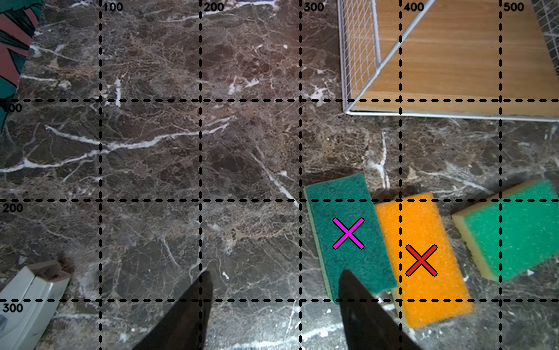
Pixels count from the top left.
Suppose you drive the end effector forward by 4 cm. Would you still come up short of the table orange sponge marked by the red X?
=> Yes.
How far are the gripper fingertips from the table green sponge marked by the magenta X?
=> 14.3 cm.
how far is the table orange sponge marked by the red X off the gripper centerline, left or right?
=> 15.9 cm to the right.
